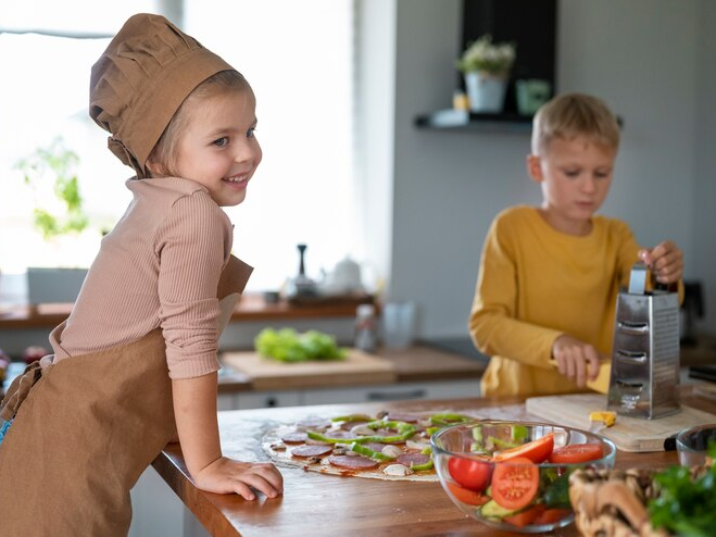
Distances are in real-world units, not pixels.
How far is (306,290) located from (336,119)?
2.34 feet

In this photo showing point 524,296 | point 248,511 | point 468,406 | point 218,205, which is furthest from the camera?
point 524,296

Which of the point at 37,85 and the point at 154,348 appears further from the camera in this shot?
the point at 37,85

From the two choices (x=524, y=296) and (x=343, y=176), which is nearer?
(x=524, y=296)

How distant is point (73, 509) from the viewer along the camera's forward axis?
1301mm

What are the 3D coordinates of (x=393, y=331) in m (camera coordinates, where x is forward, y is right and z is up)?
(3.59, 0.13, -0.23)

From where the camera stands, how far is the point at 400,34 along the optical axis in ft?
11.7

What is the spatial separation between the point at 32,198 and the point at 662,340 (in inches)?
95.8

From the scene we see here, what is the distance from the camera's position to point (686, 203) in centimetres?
414

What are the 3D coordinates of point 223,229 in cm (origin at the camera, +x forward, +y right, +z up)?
(135, -19, 5)

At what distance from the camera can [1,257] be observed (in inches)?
134

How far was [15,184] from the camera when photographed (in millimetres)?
3383

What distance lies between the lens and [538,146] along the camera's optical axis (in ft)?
7.20

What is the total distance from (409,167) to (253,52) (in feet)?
2.37

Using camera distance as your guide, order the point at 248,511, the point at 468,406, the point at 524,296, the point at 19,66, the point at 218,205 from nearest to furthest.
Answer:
the point at 248,511 → the point at 218,205 → the point at 468,406 → the point at 524,296 → the point at 19,66

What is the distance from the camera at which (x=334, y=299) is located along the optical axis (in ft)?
11.9

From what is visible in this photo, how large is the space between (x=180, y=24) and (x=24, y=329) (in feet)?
3.98

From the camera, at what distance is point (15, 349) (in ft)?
10.7

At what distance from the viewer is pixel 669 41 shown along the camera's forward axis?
4.03 metres

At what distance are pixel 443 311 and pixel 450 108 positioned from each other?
2.55 ft

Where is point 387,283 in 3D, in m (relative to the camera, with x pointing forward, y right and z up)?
(3.69, 0.11, -0.06)

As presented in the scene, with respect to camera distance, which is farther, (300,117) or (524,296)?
(300,117)

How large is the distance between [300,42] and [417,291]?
1.05 metres
